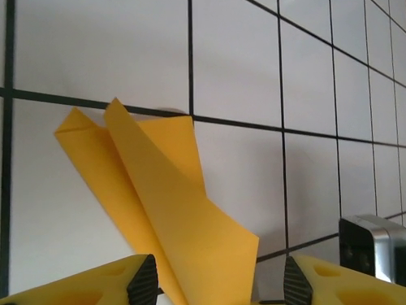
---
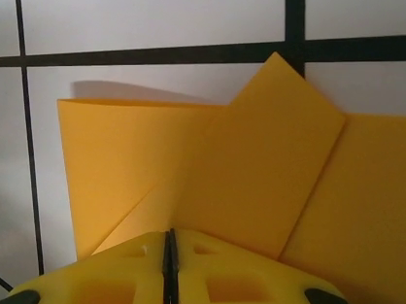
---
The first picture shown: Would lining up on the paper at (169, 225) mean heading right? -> No.
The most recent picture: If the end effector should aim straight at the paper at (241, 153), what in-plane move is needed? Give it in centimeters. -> Right by 1.4cm, up by 2.9cm.
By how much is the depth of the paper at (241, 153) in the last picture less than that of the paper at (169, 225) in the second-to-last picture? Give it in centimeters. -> 8.1cm.
